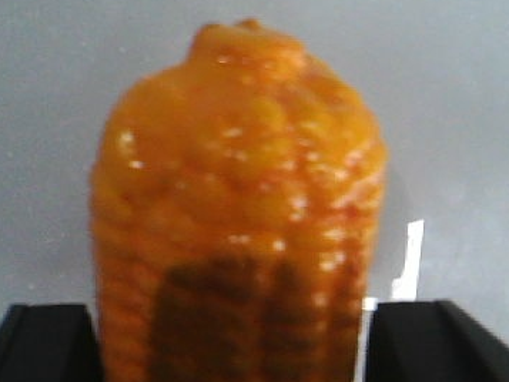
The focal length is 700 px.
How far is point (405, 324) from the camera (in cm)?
10.6
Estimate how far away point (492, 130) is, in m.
0.135
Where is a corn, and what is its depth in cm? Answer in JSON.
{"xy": [237, 183], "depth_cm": 8.8}
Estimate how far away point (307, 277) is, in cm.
9.2
